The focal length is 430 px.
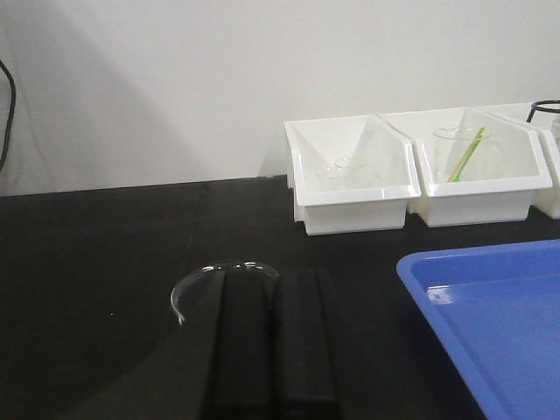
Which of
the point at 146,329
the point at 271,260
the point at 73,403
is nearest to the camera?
the point at 73,403

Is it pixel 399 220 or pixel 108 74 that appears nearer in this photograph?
pixel 399 220

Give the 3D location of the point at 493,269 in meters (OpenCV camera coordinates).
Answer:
(0.228, 0.073, 0.436)

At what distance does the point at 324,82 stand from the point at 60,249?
495mm

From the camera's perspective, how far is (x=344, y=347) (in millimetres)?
82

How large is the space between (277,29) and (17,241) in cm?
52.0

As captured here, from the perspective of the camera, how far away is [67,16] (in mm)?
715

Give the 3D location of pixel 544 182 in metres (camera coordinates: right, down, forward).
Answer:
(0.334, -0.017, 0.521)

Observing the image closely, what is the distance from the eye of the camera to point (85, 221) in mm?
676

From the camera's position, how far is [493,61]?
748 mm

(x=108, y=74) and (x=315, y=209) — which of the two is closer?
(x=315, y=209)

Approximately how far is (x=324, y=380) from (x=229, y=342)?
0.022 metres

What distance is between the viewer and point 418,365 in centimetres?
34.5

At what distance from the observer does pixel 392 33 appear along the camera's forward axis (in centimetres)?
72.8

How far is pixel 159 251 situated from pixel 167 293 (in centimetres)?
10.2

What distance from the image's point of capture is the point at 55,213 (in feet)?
2.359

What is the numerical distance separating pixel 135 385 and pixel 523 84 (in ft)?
2.854

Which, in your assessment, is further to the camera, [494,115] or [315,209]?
[494,115]

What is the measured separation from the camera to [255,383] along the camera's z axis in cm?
7.6

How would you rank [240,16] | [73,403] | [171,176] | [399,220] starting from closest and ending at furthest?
[73,403], [399,220], [240,16], [171,176]

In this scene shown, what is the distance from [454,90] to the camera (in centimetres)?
76.4

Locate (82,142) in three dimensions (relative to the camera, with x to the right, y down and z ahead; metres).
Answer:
(-0.334, -0.098, 0.790)

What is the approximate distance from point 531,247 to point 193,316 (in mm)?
445
